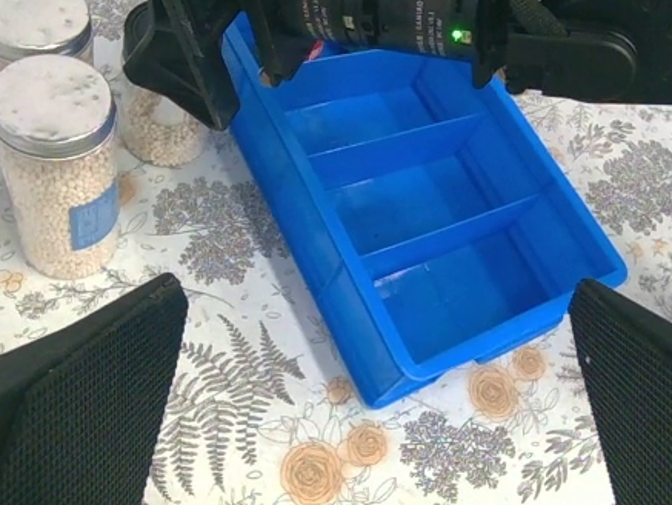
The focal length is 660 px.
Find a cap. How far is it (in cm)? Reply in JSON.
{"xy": [29, 19], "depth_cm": 34.0}
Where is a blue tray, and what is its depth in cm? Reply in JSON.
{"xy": [446, 239], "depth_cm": 49.4}
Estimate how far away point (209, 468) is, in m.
0.40
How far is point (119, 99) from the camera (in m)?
0.51
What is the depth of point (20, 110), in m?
0.31
